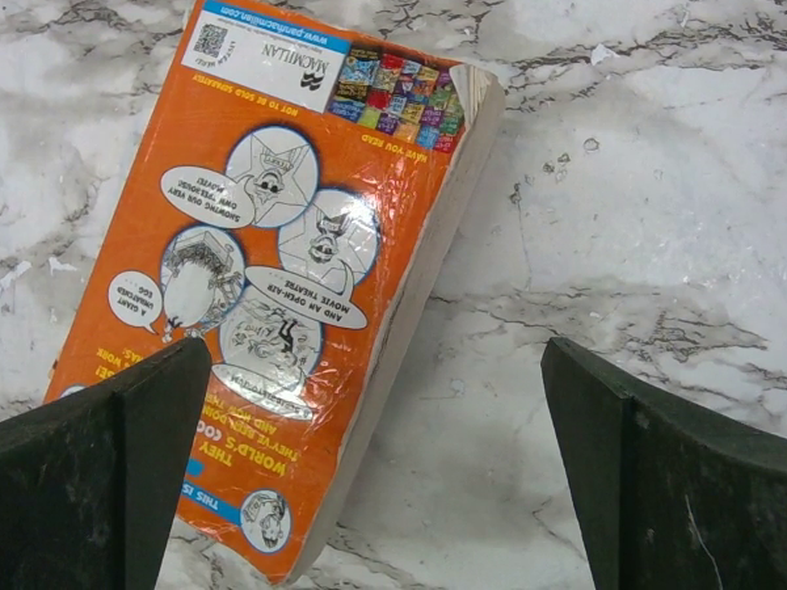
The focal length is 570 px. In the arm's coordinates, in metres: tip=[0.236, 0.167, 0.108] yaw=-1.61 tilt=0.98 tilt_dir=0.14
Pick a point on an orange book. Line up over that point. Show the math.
Orange book: pixel (322, 130)
Going straight down, the gripper lands at: (436, 338)
Error right in the picture ≈ -0.033 m
Error up in the picture ≈ 0.077 m
Picture right, in the arm's axes = (cos(yaw), sin(yaw)) = (cos(-1.61), sin(-1.61)) = (-0.039, -0.999)
Picture up, in the arm's axes = (-sin(yaw), cos(yaw)) = (0.999, -0.039)
Move = error right · picture right + error up · picture up = -0.033 · (-0.039, -0.999) + 0.077 · (0.999, -0.039) = (0.078, 0.030) m
Target = tip + move = (0.236, 0.167) + (0.078, 0.030) = (0.314, 0.197) m
Distance to move = √(0.078² + 0.030²) = 0.084 m
Lined up before moving (within 0.02 m)? 0.084 ≥ 0.02, so no
